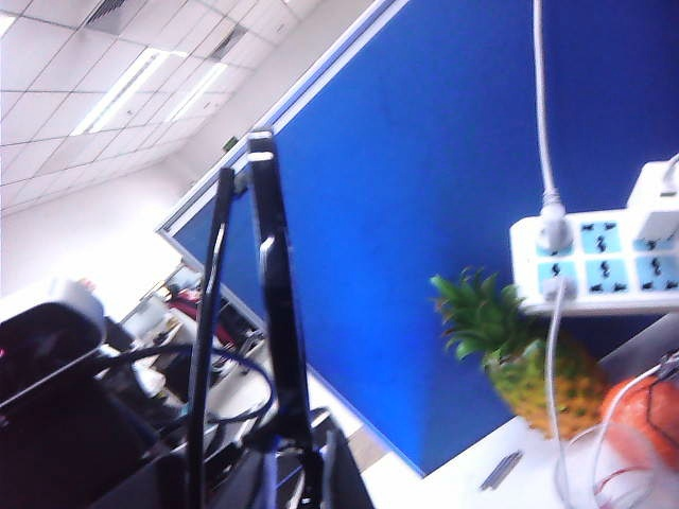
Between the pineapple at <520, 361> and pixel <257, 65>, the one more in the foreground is the pineapple at <520, 361>.
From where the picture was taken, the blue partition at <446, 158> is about 0.49 meters away.
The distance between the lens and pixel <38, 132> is 4.16 meters.
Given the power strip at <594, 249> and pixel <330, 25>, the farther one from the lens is pixel <330, 25>.
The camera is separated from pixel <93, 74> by 4.09 meters.
